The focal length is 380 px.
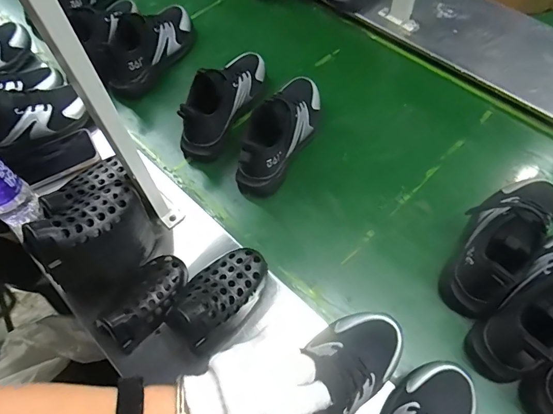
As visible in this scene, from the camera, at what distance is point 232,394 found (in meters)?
0.337

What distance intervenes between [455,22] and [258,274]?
2.327 ft

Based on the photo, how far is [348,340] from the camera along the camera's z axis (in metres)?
0.462

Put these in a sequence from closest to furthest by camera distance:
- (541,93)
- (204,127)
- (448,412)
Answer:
(448,412), (204,127), (541,93)

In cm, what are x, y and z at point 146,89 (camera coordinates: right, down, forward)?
(-26.7, -24.1, 78.8)

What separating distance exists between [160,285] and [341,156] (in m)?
0.380

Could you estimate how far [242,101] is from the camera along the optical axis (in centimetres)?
70.8

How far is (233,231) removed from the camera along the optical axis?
2.102 ft

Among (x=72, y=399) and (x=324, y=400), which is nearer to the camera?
(x=72, y=399)

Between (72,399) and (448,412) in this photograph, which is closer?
(72,399)

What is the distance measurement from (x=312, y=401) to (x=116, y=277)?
0.340 metres

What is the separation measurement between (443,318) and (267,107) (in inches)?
16.04

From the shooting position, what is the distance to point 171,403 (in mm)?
329

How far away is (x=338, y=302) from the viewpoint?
0.576 metres

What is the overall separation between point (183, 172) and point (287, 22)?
0.434 m

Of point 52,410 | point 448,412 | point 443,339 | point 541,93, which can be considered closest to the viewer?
point 52,410

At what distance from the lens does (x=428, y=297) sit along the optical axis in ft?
1.849

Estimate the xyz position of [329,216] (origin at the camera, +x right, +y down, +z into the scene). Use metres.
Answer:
(0.089, 0.016, 0.639)

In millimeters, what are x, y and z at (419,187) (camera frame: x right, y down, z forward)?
(247, -34, 662)

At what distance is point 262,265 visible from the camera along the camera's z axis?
0.531 meters

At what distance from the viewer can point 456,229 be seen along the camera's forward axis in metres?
0.611

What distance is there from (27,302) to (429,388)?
135.0cm

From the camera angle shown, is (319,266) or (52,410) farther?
(319,266)
